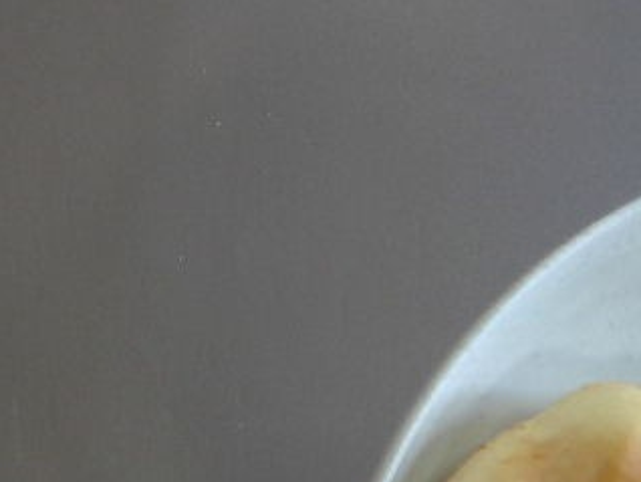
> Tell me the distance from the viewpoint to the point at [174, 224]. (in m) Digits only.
0.278
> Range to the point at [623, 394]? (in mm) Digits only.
167
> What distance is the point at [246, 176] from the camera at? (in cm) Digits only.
28.7
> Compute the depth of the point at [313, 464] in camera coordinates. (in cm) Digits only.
27.9
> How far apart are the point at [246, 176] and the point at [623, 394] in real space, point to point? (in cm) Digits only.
14.9
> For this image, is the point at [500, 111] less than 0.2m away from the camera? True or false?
false
